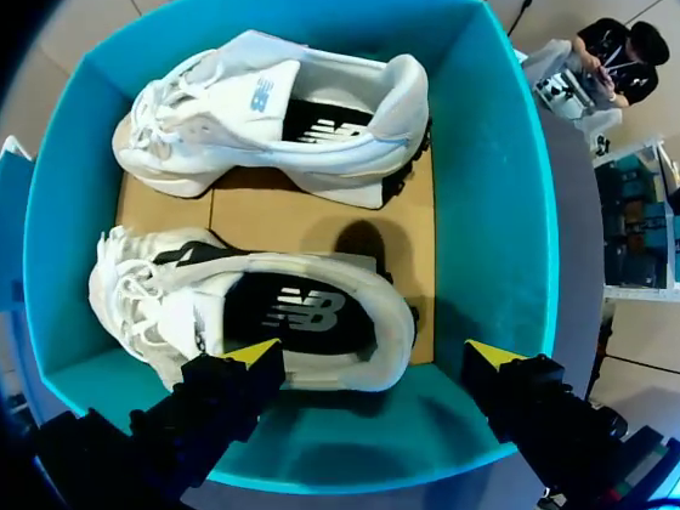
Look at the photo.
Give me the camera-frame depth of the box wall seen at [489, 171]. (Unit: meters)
I'd say 0.133 meters.
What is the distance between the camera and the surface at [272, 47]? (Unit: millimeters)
The camera is 121 millimeters from the surface at [272, 47].
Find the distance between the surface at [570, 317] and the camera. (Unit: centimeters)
Roughly 23.0 centimeters.
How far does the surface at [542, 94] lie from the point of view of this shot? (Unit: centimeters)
Close to 95.2 centimeters.
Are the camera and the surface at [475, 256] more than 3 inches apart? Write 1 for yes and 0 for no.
1
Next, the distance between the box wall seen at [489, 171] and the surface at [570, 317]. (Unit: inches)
roughly 10.6 inches
